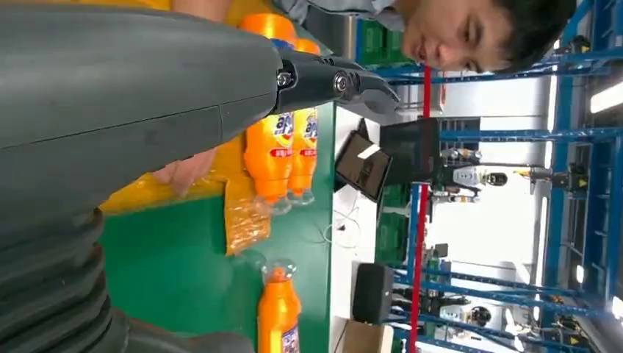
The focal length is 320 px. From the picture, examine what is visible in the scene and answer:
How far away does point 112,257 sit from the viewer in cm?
33.0

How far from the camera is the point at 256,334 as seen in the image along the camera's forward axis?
22.44 inches

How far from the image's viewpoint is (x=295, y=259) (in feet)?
2.349
